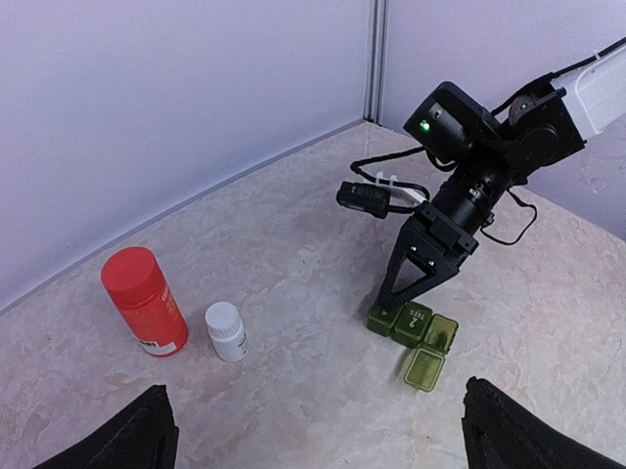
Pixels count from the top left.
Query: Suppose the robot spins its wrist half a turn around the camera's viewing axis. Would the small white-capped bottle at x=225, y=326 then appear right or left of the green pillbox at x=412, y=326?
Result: right
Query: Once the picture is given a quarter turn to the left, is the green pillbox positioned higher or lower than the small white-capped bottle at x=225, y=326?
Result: higher
